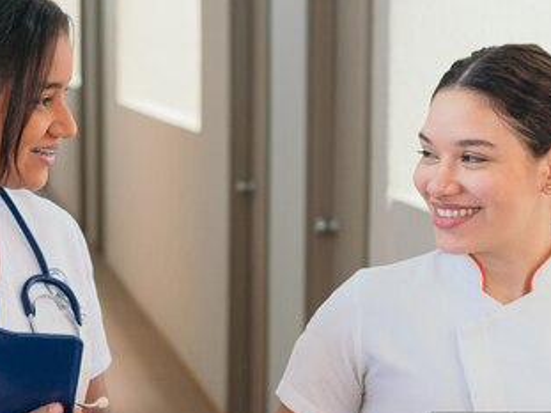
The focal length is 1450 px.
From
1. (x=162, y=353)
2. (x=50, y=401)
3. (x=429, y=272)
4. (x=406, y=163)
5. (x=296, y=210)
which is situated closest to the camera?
(x=50, y=401)

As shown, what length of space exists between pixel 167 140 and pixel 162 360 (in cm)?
137

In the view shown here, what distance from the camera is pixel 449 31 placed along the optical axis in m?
4.20

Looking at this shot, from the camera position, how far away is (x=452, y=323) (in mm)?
1912

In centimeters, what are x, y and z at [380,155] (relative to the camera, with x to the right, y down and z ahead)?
(31, -15, 434)

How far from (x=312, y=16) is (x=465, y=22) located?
3.79ft

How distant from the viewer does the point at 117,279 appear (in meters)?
11.2

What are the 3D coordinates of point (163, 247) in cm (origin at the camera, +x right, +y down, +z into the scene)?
(-69, 25, 899)

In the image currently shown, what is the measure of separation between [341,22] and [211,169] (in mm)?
2241

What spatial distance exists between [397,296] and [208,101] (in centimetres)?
550

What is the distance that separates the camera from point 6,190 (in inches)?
74.8

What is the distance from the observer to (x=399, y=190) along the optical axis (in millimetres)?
4248

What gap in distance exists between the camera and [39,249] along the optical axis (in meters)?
1.86

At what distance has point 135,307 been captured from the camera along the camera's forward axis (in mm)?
10098

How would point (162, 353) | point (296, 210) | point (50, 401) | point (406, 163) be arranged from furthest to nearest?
point (162, 353) > point (296, 210) > point (406, 163) > point (50, 401)

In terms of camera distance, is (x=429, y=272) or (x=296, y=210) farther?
(x=296, y=210)

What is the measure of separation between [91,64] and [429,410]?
11.1 m

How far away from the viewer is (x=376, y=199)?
4.37m

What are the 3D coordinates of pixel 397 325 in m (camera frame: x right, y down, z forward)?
(0.16, 0.16, 1.92)

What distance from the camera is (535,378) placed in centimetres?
191

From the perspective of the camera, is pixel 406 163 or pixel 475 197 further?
pixel 406 163

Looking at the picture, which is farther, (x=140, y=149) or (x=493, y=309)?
(x=140, y=149)

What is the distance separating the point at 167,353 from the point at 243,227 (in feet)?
6.92
